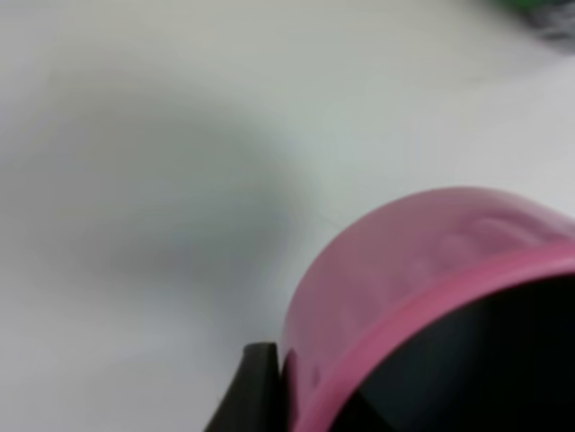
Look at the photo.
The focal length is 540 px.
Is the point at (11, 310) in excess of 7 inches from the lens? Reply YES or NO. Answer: YES.
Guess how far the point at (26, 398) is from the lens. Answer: 9.5 inches.
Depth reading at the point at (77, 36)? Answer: 8.6 inches.
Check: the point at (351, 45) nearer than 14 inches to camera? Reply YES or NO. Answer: YES.
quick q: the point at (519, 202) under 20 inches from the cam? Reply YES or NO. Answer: YES.
